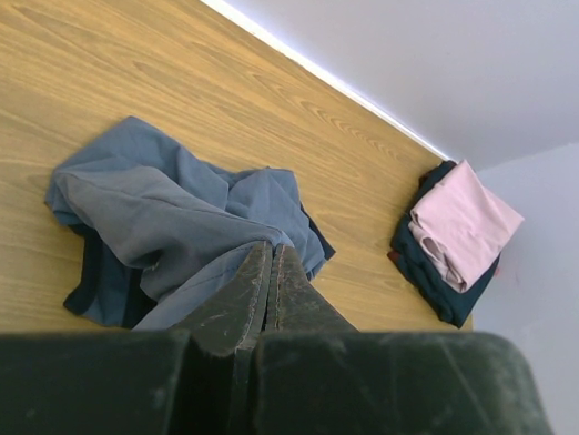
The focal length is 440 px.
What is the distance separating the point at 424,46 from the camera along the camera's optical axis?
0.642 m

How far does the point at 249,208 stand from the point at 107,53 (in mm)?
234

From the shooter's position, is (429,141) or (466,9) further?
(429,141)

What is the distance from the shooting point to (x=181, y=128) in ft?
1.708

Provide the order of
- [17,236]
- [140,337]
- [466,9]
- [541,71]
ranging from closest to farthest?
[140,337] < [17,236] < [466,9] < [541,71]

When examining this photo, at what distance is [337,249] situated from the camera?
65.7cm

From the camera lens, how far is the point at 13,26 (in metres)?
0.419

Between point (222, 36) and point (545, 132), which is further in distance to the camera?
point (545, 132)

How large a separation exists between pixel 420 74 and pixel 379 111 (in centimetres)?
11.1

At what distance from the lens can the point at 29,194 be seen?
15.84 inches

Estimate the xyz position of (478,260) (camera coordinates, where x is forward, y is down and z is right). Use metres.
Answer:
(0.755, 0.074, 0.330)

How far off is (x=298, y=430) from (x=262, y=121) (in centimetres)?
59.8

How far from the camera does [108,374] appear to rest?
3.2 centimetres

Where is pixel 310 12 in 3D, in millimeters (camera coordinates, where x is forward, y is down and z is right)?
(603, -289, 29)

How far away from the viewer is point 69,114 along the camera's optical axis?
43.8cm

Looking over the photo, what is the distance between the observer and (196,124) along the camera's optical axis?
53.6 centimetres

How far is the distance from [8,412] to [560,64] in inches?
31.26

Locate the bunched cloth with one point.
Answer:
[173,211]
